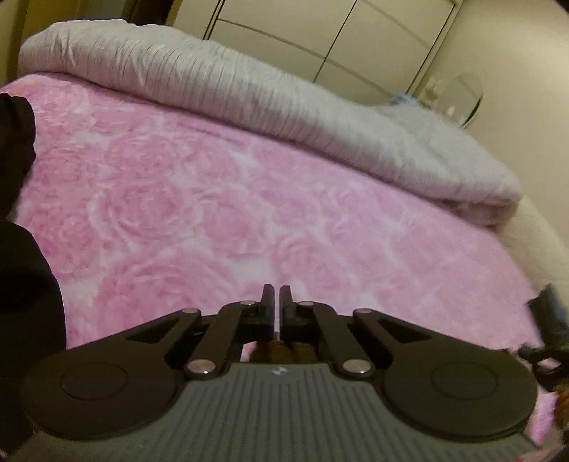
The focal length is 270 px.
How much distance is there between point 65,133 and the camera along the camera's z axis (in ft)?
0.946

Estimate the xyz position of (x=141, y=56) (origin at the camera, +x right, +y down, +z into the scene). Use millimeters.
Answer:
(-275, -343, 394)

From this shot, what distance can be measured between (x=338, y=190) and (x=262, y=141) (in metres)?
0.186

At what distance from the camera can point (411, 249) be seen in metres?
0.490

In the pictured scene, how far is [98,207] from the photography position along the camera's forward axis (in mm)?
242

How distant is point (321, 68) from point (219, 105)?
1.426 meters

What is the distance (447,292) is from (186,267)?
0.466 meters

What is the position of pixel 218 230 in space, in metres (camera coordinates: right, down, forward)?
(-0.072, 0.001, 0.303)

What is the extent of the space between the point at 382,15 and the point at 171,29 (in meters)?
1.543

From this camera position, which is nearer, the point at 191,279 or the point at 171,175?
the point at 191,279

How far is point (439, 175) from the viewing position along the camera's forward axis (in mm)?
727

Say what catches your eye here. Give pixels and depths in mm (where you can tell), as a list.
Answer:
- folded pale grey duvet (284, 106): 527 mm
- brown garment (280, 349)
- blanket (213, 213): 320 mm

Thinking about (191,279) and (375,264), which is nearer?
(191,279)

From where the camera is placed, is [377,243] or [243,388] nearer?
[243,388]

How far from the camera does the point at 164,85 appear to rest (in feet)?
1.430

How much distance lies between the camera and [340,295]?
1.025 feet

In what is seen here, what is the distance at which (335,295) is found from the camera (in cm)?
30.8

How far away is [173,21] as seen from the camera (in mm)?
1117
